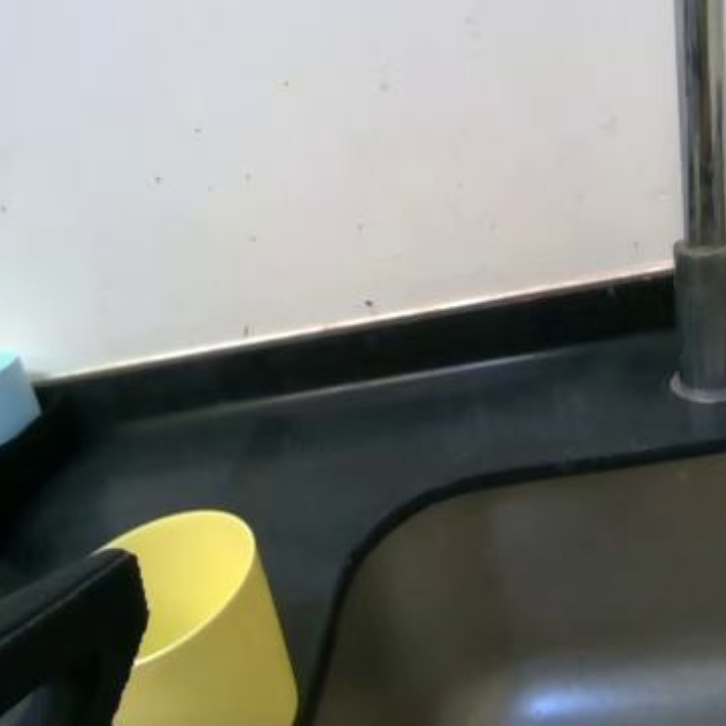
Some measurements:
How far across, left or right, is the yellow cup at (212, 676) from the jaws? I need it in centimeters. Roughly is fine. It comes to 8 cm left.
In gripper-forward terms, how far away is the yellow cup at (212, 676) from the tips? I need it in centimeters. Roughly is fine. Approx. 6 cm.
